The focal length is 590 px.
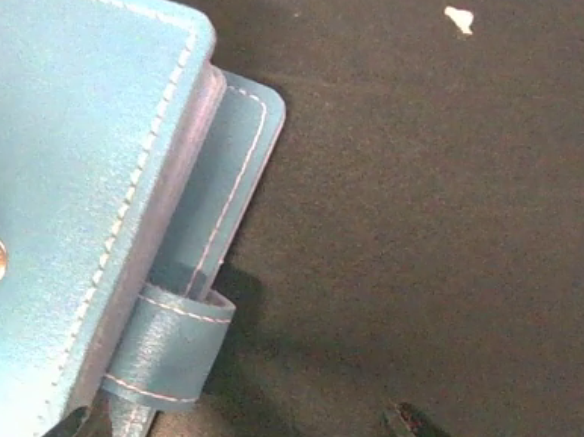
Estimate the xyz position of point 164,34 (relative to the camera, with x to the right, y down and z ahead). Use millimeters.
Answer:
(-22, -31, 102)

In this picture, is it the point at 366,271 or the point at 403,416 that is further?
the point at 366,271

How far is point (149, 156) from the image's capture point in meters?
0.100

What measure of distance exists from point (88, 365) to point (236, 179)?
0.047 m

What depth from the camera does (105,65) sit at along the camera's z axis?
103mm

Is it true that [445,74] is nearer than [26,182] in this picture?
No

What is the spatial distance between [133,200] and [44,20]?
1.49 inches

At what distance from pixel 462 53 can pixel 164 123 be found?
6.3 cm

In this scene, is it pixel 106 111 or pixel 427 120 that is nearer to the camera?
pixel 106 111

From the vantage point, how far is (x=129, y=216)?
0.326 feet

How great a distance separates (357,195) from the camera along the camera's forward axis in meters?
0.125

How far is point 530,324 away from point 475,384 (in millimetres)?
16

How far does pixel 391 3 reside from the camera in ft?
0.419

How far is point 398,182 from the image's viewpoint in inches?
4.91

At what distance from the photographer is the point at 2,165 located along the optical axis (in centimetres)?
10.4

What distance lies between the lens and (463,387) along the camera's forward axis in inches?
4.78

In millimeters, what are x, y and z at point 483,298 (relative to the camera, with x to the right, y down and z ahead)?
(36, 15, 123)
